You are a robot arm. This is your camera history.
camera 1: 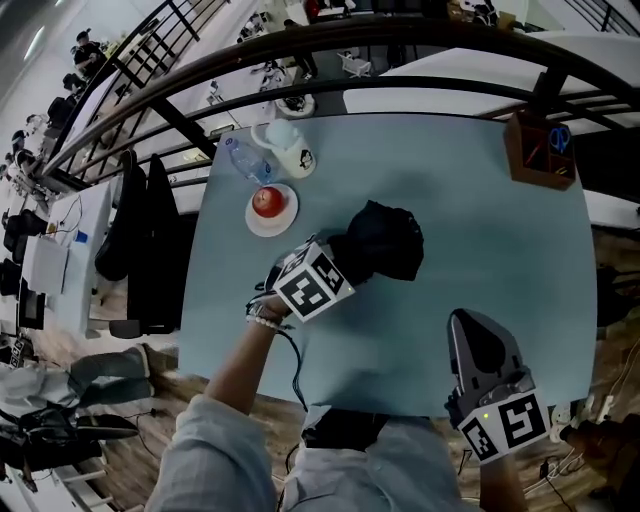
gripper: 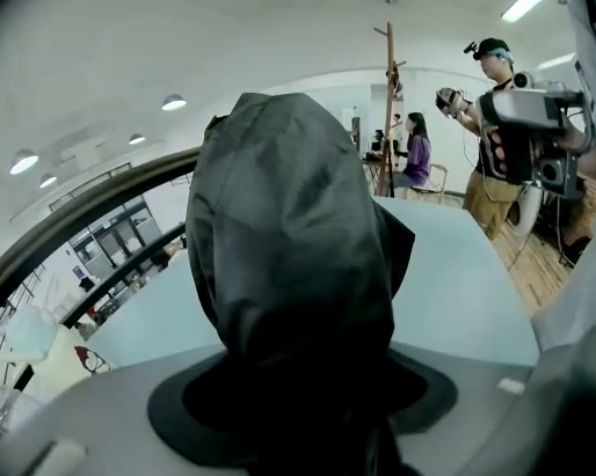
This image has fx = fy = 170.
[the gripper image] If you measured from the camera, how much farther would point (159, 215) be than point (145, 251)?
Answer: 6.30 metres
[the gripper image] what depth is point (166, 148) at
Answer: 5.90 metres
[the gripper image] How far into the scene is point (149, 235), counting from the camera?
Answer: 6.77 metres
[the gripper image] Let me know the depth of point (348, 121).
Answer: 5.05 metres
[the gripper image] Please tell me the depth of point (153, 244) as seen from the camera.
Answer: 0.51 metres
